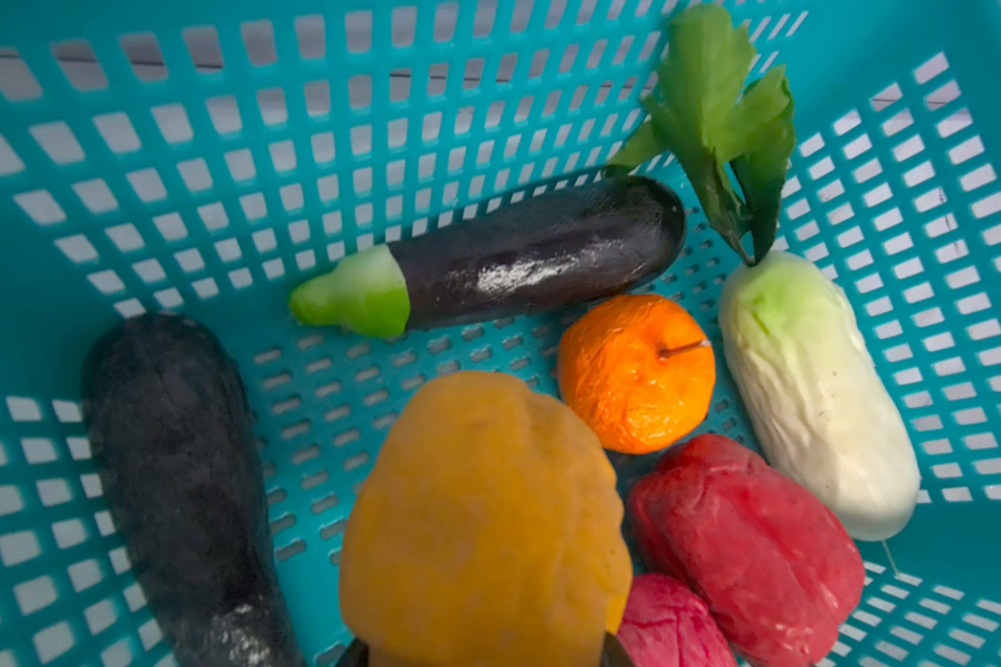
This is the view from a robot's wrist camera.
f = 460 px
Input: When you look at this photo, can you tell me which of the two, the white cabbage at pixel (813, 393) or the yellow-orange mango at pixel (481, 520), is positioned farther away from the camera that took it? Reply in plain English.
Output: I think the white cabbage.
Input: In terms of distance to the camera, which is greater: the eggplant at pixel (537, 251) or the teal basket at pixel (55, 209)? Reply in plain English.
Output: The eggplant is farther.
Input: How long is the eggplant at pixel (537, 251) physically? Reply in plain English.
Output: I'd put the eggplant at pixel (537, 251) at 15.2 centimeters.
